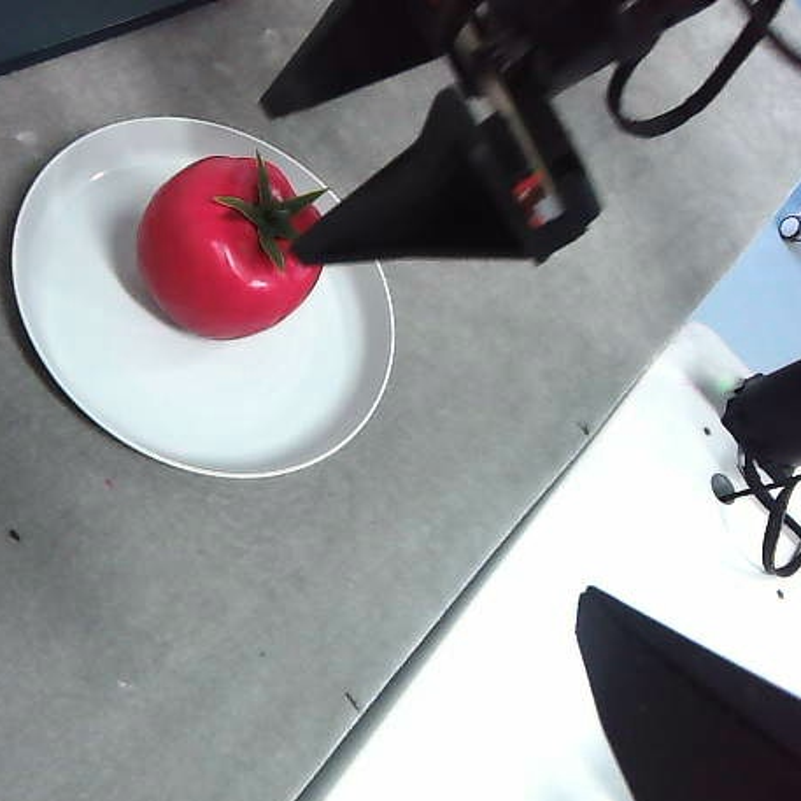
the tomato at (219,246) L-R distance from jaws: Left by 1.1 in
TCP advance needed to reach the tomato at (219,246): 8.7 in
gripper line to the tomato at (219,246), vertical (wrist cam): Up by 1.0 in
